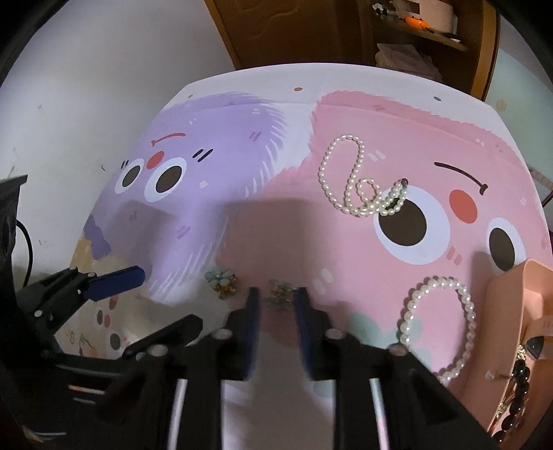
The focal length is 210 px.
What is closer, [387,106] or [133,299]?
[133,299]

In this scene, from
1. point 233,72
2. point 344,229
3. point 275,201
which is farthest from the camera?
point 233,72

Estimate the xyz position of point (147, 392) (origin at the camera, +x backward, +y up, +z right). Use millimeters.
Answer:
(-44, -48, -41)

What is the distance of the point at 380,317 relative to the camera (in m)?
0.118

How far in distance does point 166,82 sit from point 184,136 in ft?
2.819

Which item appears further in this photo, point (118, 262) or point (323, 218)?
point (118, 262)

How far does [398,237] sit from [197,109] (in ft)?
1.109

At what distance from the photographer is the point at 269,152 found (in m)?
0.197

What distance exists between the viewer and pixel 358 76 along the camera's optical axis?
0.235 meters

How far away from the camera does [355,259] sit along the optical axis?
137 millimetres

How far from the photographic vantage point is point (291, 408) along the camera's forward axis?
10.5 cm

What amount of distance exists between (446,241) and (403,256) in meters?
0.042

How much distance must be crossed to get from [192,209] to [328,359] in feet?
0.569

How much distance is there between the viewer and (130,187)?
0.241m

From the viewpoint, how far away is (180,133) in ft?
0.858

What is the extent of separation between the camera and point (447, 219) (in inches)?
5.12

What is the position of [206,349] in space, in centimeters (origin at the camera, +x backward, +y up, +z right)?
(-6.7, -4.1, -2.6)
